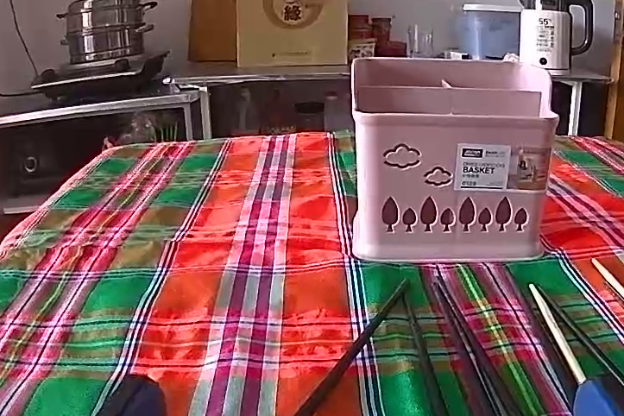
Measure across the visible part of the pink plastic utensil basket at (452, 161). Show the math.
Actual size ≈ 13.9 cm
Opposite edges: (356, 160), (550, 160)
Size in the image = 550 - 356 = 194 px
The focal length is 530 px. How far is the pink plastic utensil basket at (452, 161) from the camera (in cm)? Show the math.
Depth = focal length × actual size / size in the image = 530 × 13.9 / 194 = 38.0 cm
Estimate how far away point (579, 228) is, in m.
0.434
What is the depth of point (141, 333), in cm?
29.5
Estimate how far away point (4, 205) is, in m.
1.259
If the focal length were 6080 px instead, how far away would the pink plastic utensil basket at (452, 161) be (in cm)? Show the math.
Depth = focal length × actual size / size in the image = 6080 × 13.9 / 194 = 435.6 cm
